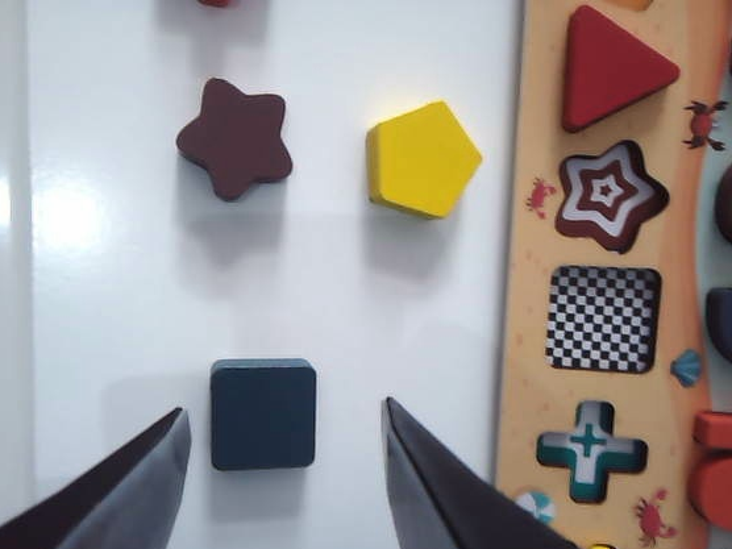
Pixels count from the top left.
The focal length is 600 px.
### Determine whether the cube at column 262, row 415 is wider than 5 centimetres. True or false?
False

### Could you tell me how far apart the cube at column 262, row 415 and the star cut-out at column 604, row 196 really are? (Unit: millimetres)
137 millimetres

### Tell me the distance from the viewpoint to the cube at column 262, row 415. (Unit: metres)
0.191 metres

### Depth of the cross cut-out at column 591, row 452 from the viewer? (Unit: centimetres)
21.6 centimetres

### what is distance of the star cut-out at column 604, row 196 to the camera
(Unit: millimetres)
204 millimetres

